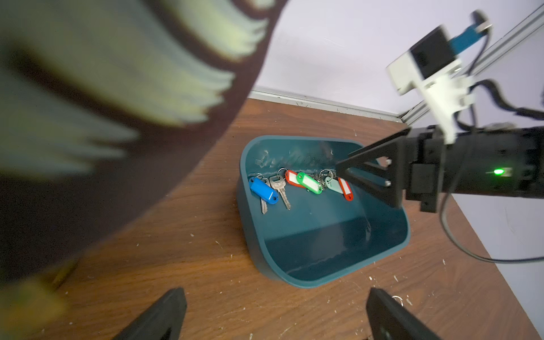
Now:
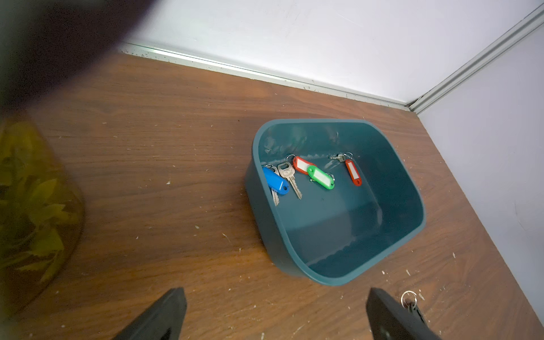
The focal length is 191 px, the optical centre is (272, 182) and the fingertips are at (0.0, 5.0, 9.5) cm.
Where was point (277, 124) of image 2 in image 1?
[266, 139]
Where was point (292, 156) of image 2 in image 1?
[284, 170]
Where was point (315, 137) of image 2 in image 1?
[307, 152]
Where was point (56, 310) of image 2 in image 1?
[65, 309]
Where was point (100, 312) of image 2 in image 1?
[103, 311]
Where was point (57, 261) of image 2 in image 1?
[67, 266]
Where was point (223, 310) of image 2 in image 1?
[214, 312]
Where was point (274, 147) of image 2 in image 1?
[266, 160]
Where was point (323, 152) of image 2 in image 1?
[316, 167]
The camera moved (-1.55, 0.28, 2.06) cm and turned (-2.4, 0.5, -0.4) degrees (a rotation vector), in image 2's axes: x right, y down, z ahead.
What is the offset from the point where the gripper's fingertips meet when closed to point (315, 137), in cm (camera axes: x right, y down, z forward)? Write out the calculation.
Match in image 1: (307, 152)
Lens distortion: small, but non-square pixels can throw off triangulation
Estimated depth ≈ 27.4 cm
Right of the camera ≈ 6.2 cm
Down from the camera ≈ -6.1 cm
Offset = (right, down, depth) - fingertips = (6.2, -6.1, 27.4) - (0.0, 5.0, 9.5) = (6.2, -11.1, 17.9) cm
Between the fingers? no
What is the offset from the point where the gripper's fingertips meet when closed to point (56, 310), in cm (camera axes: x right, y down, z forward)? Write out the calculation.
Match in image 1: (65, 309)
Lens distortion: small
Without the rotation = (65, 309) rotated by (2.4, -0.5, 0.4) degrees = (66, 297)
Shift in y = 297 - 310 = -13 px
Pixels from centre = 297 - 182 = 115 px
Depth = (focal length × move down - pixels from centre × move ahead) / shift = (191 × 0.28 - 115 × 2.06) / (-13) = (53.48 - 236.9) / (-13) = -183.42 / (-13) = 14.1 cm
Right of the camera ≈ -16.1 cm
Down from the camera ≈ 8.8 cm
Offset = (right, down, depth) - fingertips = (-16.1, 8.8, 14.1) - (0.0, 5.0, 9.5) = (-16.1, 3.8, 4.6) cm
Between the fingers? no
